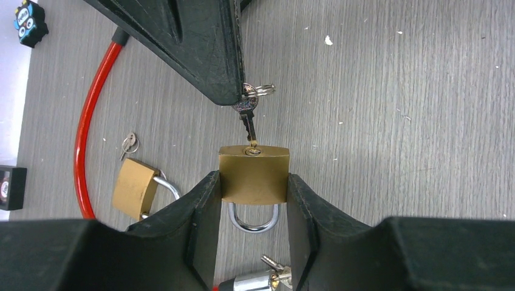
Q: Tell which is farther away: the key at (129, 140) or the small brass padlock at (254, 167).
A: The key, I'd say.
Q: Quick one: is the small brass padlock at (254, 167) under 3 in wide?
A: yep
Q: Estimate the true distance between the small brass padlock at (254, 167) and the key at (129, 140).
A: Roughly 27.2 cm.
